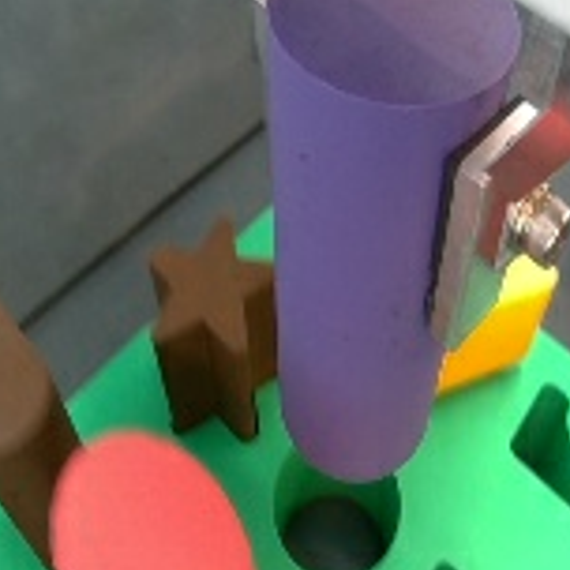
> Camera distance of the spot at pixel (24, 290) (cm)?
34.6 centimeters
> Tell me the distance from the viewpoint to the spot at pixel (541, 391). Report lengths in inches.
10.4 inches
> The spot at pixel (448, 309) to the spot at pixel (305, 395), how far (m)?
0.055 meters
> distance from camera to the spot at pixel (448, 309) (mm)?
139 millimeters
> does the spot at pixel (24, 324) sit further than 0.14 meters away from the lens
Yes
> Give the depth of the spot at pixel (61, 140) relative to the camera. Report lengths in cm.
35.9 centimeters
